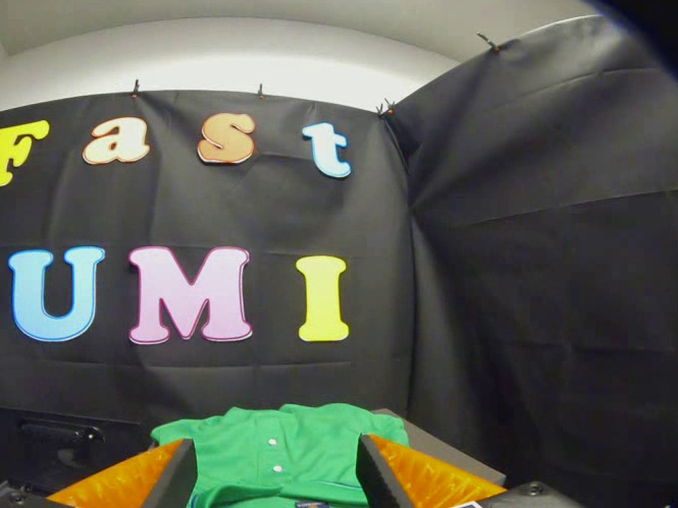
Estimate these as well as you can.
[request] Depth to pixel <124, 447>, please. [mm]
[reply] 361
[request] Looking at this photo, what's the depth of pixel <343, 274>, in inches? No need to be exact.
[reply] 41
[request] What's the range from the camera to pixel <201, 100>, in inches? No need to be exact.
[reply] 42
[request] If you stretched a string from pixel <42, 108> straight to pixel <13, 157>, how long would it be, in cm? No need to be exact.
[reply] 30
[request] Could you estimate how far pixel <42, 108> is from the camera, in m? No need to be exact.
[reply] 0.80
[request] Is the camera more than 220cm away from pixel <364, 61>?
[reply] no
